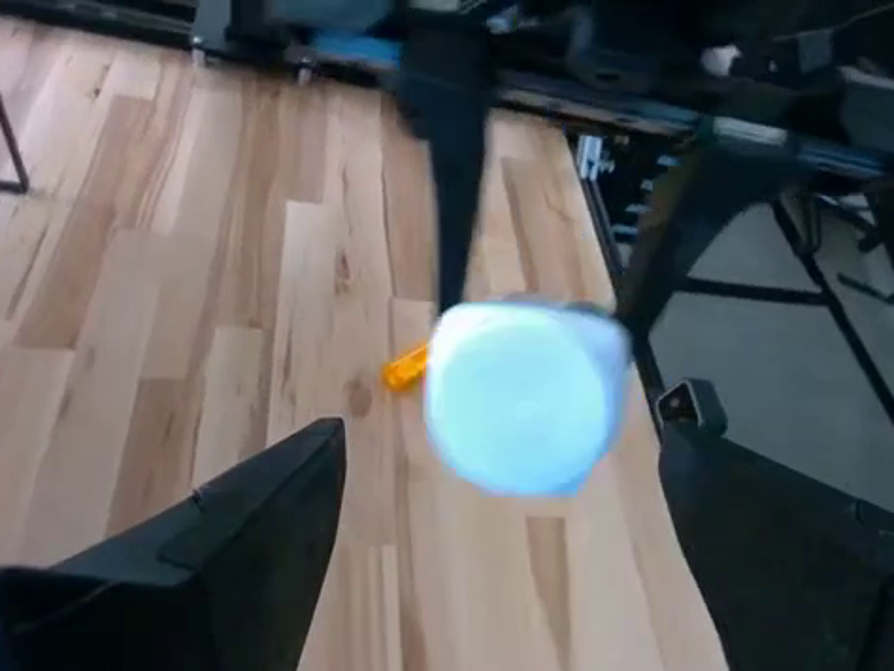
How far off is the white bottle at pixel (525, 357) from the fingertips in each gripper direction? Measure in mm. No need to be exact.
4 right; 8 up; 25 forward

